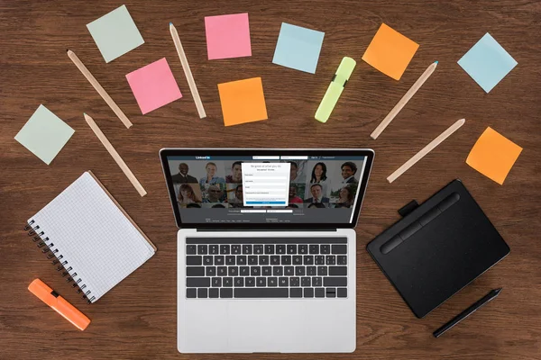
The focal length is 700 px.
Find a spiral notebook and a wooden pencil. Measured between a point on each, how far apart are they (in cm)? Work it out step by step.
Spiral notebook: at (89, 238), depth ≈ 119.4 cm
Wooden pencil: at (187, 71), depth ≈ 119.7 cm
Difference in the image plane ≈ 32.8 cm
Depth difference = 119.7 − 119.4 = 0.3 cm
Straight-line distance = √(difference in the image plane² + depth difference²) = √(32.8² + 0.3²) = 32.8 cm
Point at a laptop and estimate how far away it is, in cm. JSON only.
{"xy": [266, 247], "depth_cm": 119.7}
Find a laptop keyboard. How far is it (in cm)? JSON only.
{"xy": [265, 268], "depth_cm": 119.6}
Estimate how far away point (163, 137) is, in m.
1.20
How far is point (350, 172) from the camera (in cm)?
114.2
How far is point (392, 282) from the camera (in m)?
1.20
